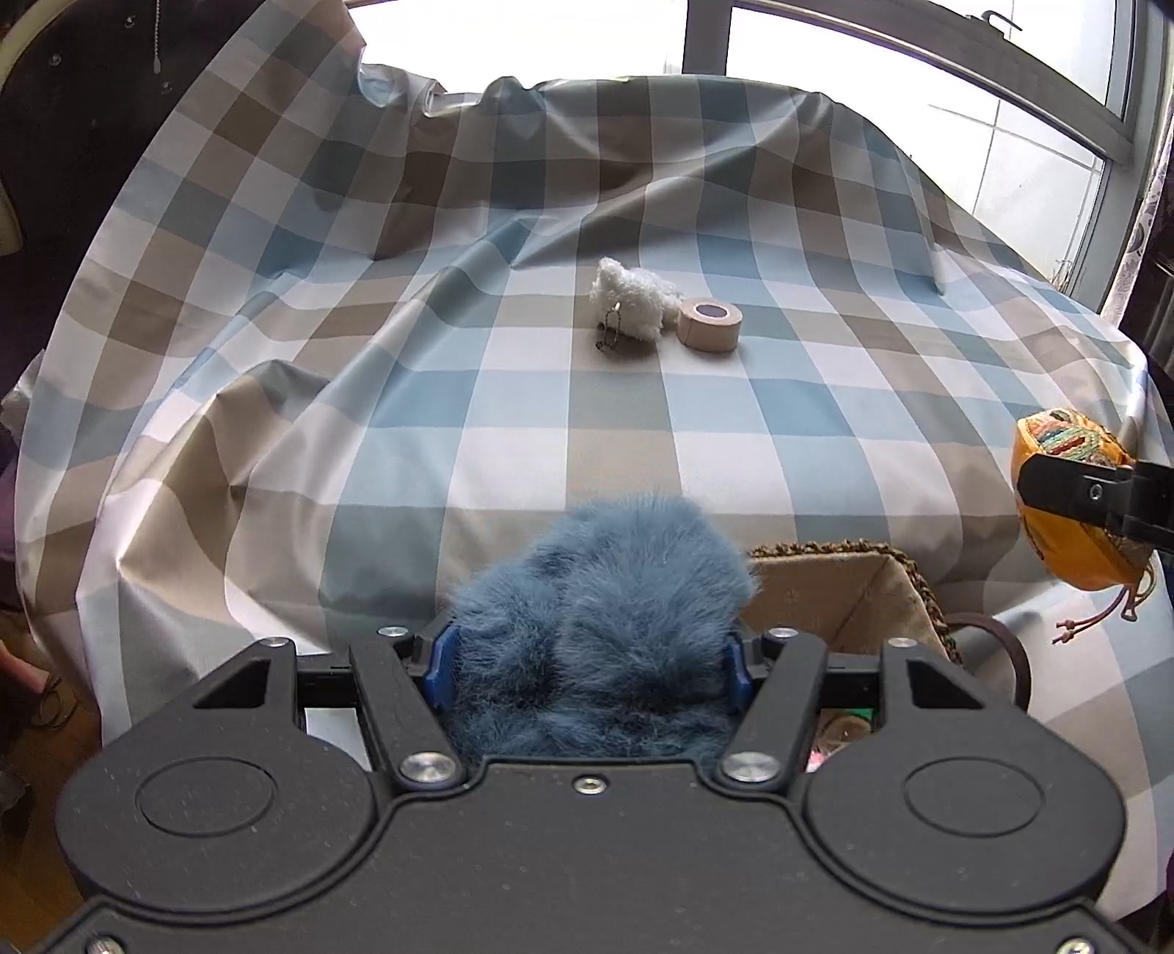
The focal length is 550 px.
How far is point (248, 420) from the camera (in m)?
0.283
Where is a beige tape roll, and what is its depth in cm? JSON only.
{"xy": [706, 326], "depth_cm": 38.1}
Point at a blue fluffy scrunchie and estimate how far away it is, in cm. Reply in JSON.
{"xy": [593, 643], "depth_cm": 10.9}
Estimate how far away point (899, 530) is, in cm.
28.5
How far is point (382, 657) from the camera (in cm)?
8.7
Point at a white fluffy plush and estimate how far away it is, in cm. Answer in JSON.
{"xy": [650, 303], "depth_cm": 37.3}
